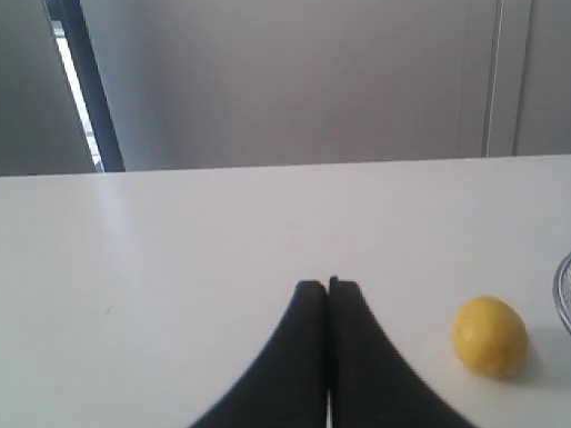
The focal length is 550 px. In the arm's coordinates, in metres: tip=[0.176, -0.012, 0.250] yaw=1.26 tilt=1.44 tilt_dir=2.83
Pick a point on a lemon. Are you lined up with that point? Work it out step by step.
Lemon: pixel (489, 336)
Spot straight below the gripper: below the image
Error right in the image: about 0.119 m
Error up in the image: about 0.209 m
Image right, in the arm's axes = (cos(yaw), sin(yaw)) = (cos(1.26), sin(1.26)) = (0.306, 0.952)
Image up, in the arm's axes = (-sin(yaw), cos(yaw)) = (-0.952, 0.306)
Move = error right * image right + error up * image up = 0.119 * (0.306, 0.952) + 0.209 * (-0.952, 0.306) = (-0.163, 0.177) m
New position = tip + move = (0.176, -0.012) + (-0.163, 0.177) = (0.013, 0.165) m
Length of the move = sqrt((-0.163)^2 + 0.177^2) = 0.241 m
Lined up (within 0.02 m)? 0.241 >= 0.02, so no
